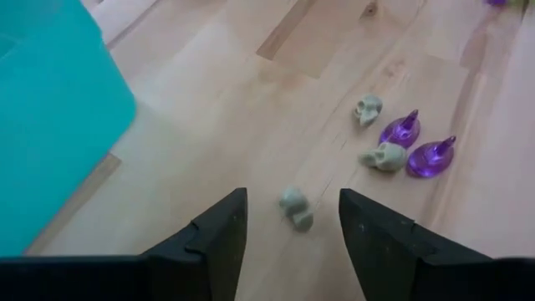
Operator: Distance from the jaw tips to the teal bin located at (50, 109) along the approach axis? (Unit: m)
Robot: 0.008
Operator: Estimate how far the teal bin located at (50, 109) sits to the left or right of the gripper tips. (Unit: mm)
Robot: left 97
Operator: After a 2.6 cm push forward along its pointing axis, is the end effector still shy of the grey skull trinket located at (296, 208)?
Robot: no
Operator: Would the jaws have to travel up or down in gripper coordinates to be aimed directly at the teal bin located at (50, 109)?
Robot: up
